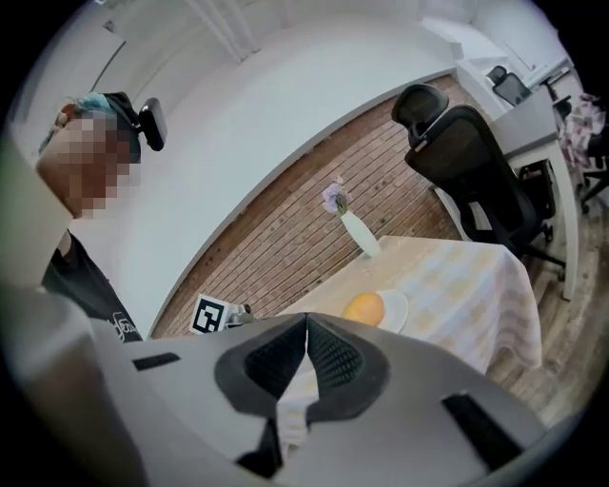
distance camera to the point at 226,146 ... 83.0cm
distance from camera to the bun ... 23.1cm
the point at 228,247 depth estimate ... 101.5cm
